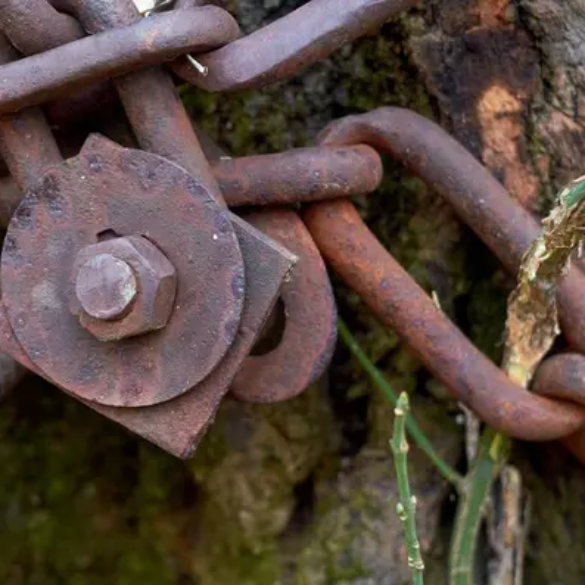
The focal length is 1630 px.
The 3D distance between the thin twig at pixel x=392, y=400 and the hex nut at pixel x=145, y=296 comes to eight centimetres.
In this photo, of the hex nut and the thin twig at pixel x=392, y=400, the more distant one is the thin twig.
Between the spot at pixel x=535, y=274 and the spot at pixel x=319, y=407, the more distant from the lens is the spot at pixel x=319, y=407.
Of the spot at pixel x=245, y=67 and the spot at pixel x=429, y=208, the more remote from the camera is the spot at pixel x=429, y=208.
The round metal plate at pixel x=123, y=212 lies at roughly thirty-three centimetres from the camera.
